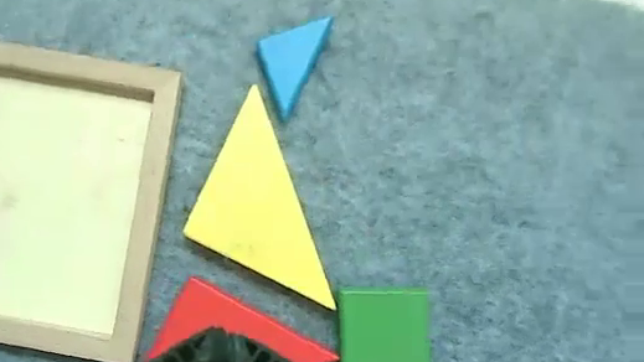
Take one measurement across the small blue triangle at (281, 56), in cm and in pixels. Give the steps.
Real size ≈ 2.5 cm
Edges: (256, 44), (312, 71)
Apparent size = sqrt((312 - 256)^2 + (71 - 44)^2) = 62 px
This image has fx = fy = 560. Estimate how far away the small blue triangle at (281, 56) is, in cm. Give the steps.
Distance = focal length * real size / apparent size = 560 * 2.5 / 62 = 22.6 cm
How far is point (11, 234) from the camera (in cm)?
22.6
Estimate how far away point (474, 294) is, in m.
0.225
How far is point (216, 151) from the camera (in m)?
0.229
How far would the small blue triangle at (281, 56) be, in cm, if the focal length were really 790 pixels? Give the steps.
Distance = focal length * real size / apparent size = 790 * 2.5 / 62 = 31.9 cm
